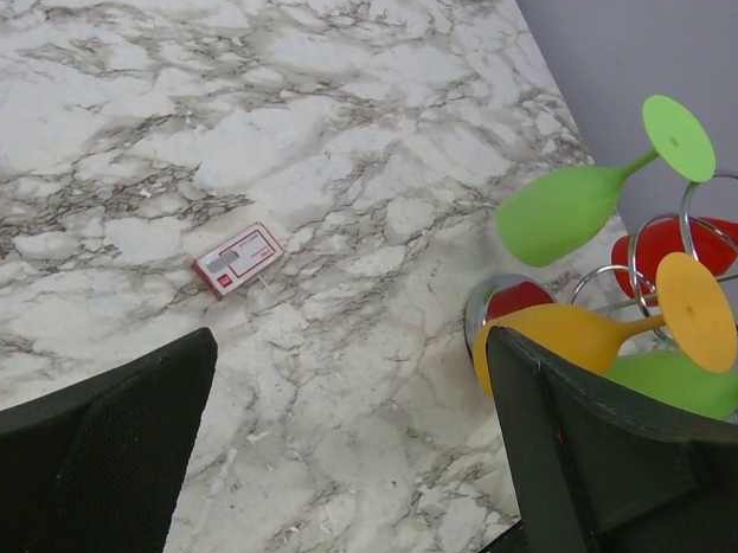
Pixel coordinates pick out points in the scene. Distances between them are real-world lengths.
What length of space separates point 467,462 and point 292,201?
0.999 feet

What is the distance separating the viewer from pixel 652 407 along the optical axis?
8.1 cm

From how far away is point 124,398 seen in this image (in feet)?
0.306

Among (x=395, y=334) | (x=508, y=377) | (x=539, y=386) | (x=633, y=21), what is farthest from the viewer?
(x=633, y=21)

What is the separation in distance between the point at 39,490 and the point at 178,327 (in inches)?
12.47

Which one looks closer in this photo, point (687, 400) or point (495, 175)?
point (687, 400)

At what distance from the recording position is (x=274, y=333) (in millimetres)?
402

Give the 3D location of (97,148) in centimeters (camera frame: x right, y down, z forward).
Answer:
(-22.5, -10.6, 38.5)

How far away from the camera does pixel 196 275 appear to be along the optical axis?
38.8 cm

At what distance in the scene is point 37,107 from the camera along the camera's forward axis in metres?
0.374

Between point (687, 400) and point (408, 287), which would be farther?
point (408, 287)

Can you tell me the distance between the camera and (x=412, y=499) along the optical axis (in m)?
0.410

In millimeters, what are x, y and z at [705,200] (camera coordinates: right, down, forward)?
(480, -108, 651)

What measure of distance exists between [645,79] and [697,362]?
590 millimetres

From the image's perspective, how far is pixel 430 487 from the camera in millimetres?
422

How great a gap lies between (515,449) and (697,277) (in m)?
0.240

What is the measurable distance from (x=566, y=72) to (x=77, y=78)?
2.337ft

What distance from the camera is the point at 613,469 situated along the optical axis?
7.3cm

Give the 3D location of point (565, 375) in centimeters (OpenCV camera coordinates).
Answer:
(4.2, 2.1, 9.9)

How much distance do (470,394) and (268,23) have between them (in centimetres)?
45.6

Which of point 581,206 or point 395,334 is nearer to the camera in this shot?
point 581,206

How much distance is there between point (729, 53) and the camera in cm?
59.5

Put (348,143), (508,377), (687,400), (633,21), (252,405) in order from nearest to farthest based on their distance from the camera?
(508,377) → (687,400) → (252,405) → (348,143) → (633,21)
